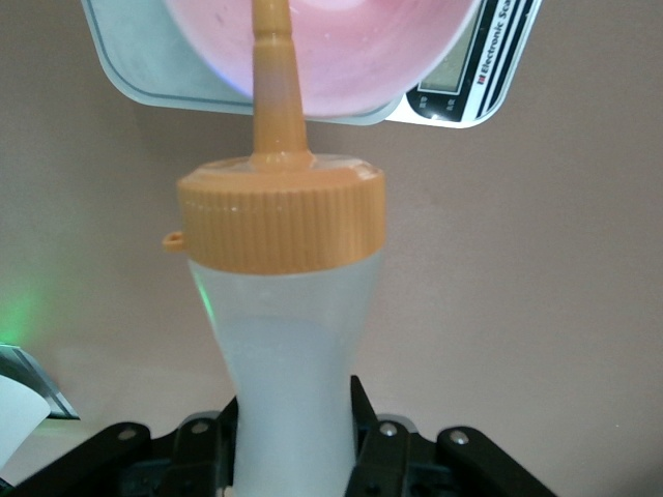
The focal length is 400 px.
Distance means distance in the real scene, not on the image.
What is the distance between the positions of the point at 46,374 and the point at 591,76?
61.2 centimetres

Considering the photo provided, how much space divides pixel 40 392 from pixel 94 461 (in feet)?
1.805

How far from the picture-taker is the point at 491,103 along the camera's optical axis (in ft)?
0.671

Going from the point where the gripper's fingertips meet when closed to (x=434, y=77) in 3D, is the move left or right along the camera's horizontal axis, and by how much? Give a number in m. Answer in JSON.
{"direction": "right", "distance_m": 0.061}

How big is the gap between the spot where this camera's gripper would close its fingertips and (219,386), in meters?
0.343

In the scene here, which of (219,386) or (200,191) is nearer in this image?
(200,191)

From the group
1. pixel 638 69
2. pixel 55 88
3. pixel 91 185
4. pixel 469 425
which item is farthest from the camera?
pixel 469 425

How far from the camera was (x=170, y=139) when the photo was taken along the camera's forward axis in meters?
0.254

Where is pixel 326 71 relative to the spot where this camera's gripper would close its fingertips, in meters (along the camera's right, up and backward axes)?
(0.008, 0.142, -0.019)

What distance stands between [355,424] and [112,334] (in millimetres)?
371

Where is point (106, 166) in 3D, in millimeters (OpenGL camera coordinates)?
(-155, 57, -271)

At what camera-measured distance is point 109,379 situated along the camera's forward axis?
0.480 metres

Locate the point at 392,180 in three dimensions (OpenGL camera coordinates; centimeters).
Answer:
(3.8, 4.6, -26.3)

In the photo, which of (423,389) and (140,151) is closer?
(140,151)

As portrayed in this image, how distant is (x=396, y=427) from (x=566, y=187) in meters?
0.214

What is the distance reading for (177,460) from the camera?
0.312 ft

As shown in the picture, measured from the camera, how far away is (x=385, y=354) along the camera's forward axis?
39.9cm

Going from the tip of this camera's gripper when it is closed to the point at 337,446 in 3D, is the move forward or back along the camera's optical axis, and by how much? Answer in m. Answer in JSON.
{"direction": "back", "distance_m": 0.048}

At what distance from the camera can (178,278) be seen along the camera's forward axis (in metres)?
0.345

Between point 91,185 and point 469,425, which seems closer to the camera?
point 91,185

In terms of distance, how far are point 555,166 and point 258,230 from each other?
0.759 feet

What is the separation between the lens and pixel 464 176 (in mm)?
257

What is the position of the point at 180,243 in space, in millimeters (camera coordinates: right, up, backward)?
(-37, 2, -96)

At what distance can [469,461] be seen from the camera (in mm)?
99

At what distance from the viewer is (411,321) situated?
0.361 m

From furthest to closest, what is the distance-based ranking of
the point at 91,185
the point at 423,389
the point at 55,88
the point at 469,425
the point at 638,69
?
the point at 469,425 → the point at 423,389 → the point at 91,185 → the point at 55,88 → the point at 638,69

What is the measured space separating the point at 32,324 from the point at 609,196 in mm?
528
